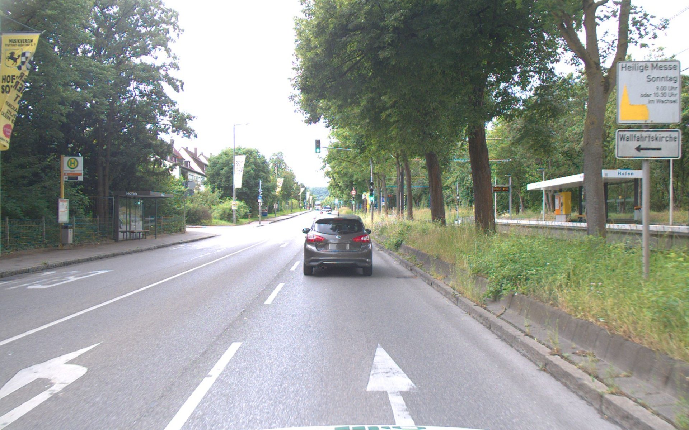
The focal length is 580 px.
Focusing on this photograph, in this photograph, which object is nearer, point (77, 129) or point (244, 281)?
point (244, 281)

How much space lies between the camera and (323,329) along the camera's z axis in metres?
7.82

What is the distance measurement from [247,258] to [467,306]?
11.8 m

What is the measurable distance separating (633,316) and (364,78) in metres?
11.2

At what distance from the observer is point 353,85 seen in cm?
1877

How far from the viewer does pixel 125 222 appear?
3229 cm

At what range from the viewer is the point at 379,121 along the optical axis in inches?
1047

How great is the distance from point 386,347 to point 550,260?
3606 mm

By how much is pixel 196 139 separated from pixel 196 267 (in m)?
15.8

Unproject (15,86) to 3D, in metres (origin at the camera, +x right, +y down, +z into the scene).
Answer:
(-10.52, -3.75, 18.19)

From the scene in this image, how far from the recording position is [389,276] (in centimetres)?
1506

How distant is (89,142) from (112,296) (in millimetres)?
20849

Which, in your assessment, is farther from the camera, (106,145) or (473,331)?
(106,145)

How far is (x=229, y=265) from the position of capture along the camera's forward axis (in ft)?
56.4

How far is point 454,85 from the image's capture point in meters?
17.3

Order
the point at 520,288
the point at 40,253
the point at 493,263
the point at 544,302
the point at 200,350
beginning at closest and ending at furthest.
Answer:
the point at 200,350 < the point at 544,302 < the point at 520,288 < the point at 493,263 < the point at 40,253

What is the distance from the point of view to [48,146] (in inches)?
1100

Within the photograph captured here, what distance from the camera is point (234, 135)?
217 feet

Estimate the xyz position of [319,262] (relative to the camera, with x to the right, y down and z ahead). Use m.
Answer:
(-0.73, 1.16, 13.85)

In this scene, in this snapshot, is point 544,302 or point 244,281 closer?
point 544,302

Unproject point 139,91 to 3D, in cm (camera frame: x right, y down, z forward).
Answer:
(-1012, -550, 2777)

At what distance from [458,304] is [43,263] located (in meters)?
12.9

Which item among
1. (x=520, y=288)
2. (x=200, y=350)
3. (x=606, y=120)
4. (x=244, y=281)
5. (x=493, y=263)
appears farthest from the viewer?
(x=606, y=120)
